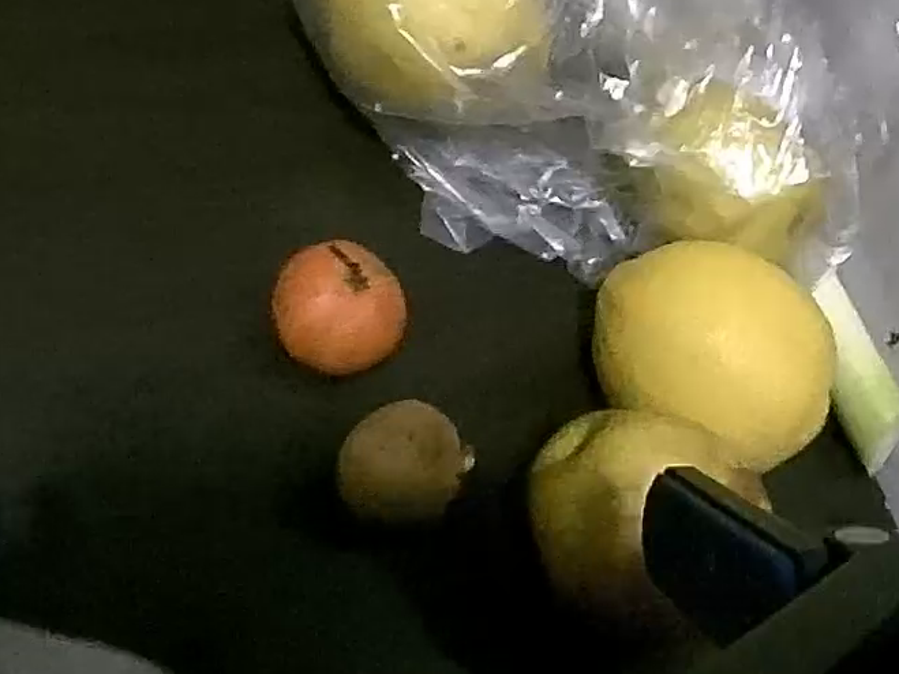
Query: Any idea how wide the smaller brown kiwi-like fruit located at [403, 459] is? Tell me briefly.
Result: roughly 2.6 cm
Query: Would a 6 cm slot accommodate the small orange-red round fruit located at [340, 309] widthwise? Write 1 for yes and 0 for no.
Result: 1
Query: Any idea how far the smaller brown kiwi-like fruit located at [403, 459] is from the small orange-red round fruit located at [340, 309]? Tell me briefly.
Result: 3.5 cm
